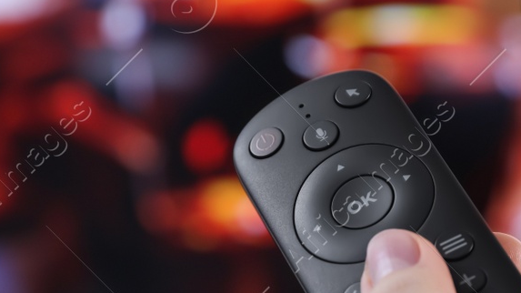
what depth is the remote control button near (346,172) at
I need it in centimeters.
24.0 cm
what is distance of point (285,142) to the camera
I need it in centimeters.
24.7 cm
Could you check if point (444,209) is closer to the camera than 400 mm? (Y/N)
Y
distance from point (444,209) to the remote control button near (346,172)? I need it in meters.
0.024 m
